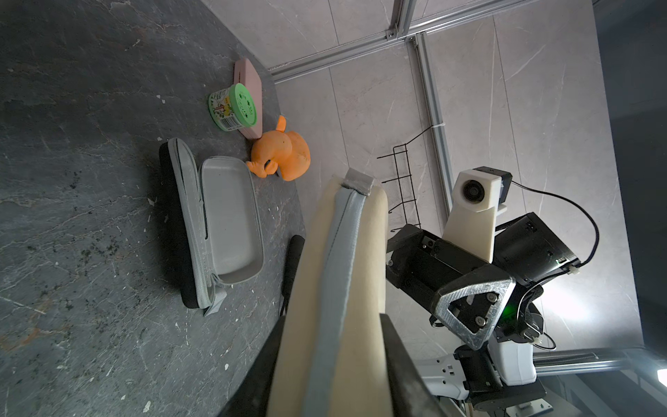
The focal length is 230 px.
Depth of the surface at (71, 48) from the viewer? Round it.
=> 21cm
For this image, determine the depth of the surface at (246, 316). Round it.
=> 38cm
Check whether the surface at (602, 281) lies at a greater depth than the surface at (402, 248). (Y/N)
=> Y
What's the camera depth reading for the surface at (357, 34)? Round it.
=> 69cm
Is it more than 30cm from the camera to the surface at (609, 222)? (Y/N)
=> Y
how far the surface at (357, 34) from the surface at (609, 222)
Round it.
=> 90cm
From this vantage point, how far off is the surface at (262, 328)? Round it.
=> 42cm
How much is the distance from the surface at (602, 281) to the surface at (262, 328)? Round it.
=> 97cm
